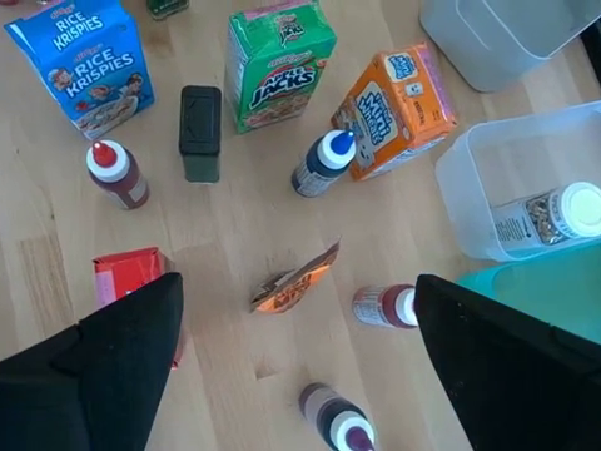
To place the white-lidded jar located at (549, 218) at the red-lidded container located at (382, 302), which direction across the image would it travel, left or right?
Left
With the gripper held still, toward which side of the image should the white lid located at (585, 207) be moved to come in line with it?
Left
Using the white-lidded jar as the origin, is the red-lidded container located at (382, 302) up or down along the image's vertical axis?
Down
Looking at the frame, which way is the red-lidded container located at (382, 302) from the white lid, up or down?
Down
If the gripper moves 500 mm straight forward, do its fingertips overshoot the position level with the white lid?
Yes
